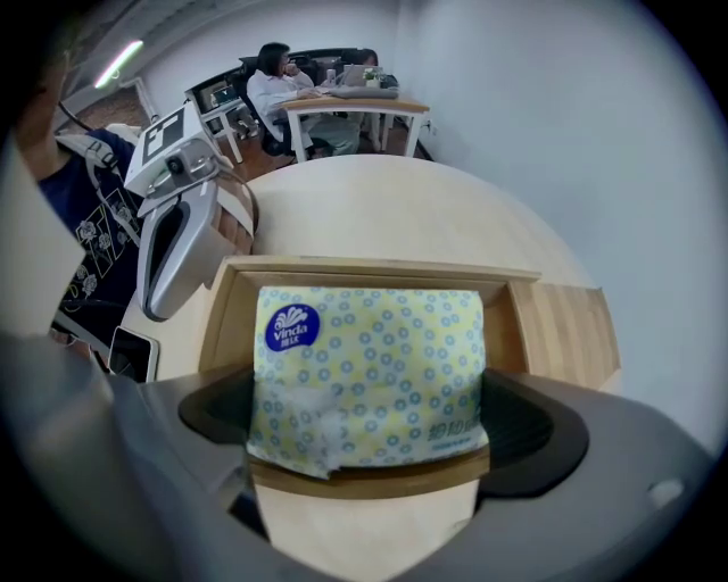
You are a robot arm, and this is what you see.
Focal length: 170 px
Let me know whether the open wooden box at (374,269) is farther from the camera than 0.046 m. Return JSON.
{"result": true}
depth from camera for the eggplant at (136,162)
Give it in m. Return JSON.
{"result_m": null}
I'd like the distance from the camera to point (251,199). Give it in m. Return JSON.
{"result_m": 0.168}
What's the z-distance of point (375,373) from the camera in m? Return JSON.
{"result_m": 0.074}
